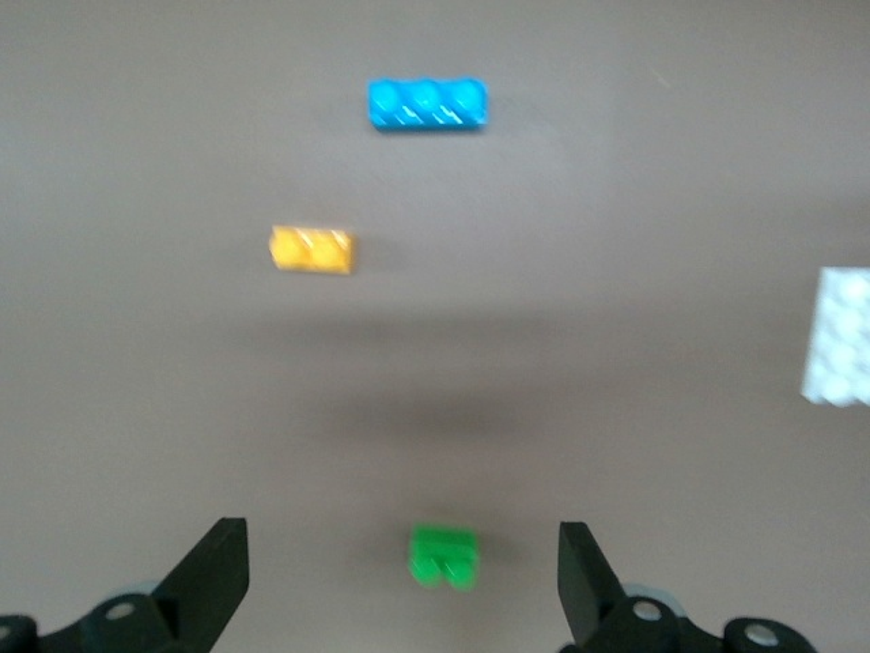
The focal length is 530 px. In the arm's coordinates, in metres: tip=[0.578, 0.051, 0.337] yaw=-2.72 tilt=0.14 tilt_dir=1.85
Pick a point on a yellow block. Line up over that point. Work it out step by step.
Yellow block: at (309, 250)
Where the gripper would land: (435, 316)
Error right in the image ≈ -0.103 m
Error up in the image ≈ 0.066 m
Image right, in the arm's axes = (cos(yaw), sin(yaw)) = (cos(-2.72), sin(-2.72)) = (-0.912, -0.409)
Image up, in the arm's axes = (-sin(yaw), cos(yaw)) = (0.409, -0.912)
Move = error right × image right + error up × image up = -0.103 × (-0.912, -0.409) + 0.066 × (0.409, -0.912) = (0.121, -0.018) m
Target = tip + move = (0.578, 0.051) + (0.121, -0.018) = (0.699, 0.033) m
Length of the move = √(0.121² + (-0.018)²) = 0.122 m
Lined up before the move (within 0.02 m)? 0.122 ≥ 0.02, so no
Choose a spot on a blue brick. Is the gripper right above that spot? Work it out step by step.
Blue brick: at (422, 102)
Where the gripper would land: (435, 316)
Error right in the image ≈ -0.006 m
Error up in the image ≈ 0.179 m
Image right, in the arm's axes = (cos(yaw), sin(yaw)) = (cos(-2.72), sin(-2.72)) = (-0.912, -0.409)
Image up, in the arm's axes = (-sin(yaw), cos(yaw)) = (0.409, -0.912)
Move = error right × image right + error up × image up = -0.006 × (-0.912, -0.409) + 0.179 × (0.409, -0.912) = (0.079, -0.161) m
Target = tip + move = (0.578, 0.051) + (0.079, -0.161) = (0.657, -0.110) m
Length of the move = √(0.079² + (-0.161)²) = 0.179 m
Lined up (within 0.02 m)? 0.179 ≥ 0.02, so no
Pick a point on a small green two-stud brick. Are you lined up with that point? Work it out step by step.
Small green two-stud brick: at (442, 554)
Where the gripper would land: (435, 316)
Error right in the image ≈ 0.004 m
Error up in the image ≈ -0.222 m
Image right, in the arm's axes = (cos(yaw), sin(yaw)) = (cos(-2.72), sin(-2.72)) = (-0.912, -0.409)
Image up, in the arm's axes = (-sin(yaw), cos(yaw)) = (0.409, -0.912)
Move = error right × image right + error up × image up = 0.004 × (-0.912, -0.409) + (-0.222) × (0.409, -0.912) = (-0.094, 0.201) m
Target = tip + move = (0.578, 0.051) + (-0.094, 0.201) = (0.484, 0.252) m
Length of the move = √((-0.094)² + 0.201²) = 0.222 m
Lined up (within 0.02 m)? 0.222 ≥ 0.02, so no
